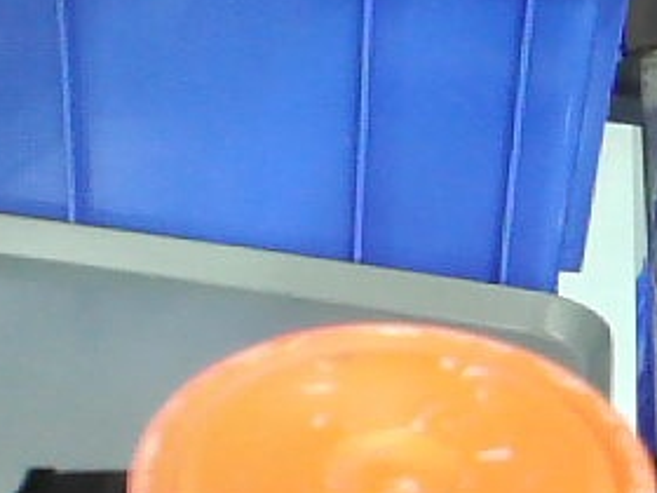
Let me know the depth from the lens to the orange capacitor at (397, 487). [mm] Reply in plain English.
The camera sees the orange capacitor at (397, 487) at a depth of 103 millimetres.
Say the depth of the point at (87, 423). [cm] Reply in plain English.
Seen from the camera, the point at (87, 423) lies at a depth of 42.6 centimetres.
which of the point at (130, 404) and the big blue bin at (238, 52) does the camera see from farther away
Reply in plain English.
Of the point at (130, 404) and the big blue bin at (238, 52), the one sitting further away is the big blue bin at (238, 52).
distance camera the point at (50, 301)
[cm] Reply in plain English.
The point at (50, 301) is at a depth of 51.7 centimetres.
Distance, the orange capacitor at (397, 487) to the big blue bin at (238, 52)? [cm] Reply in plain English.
From the orange capacitor at (397, 487) to the big blue bin at (238, 52) it is 42.7 centimetres.
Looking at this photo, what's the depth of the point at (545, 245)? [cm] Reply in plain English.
The z-distance from the camera to the point at (545, 245) is 51.8 centimetres.
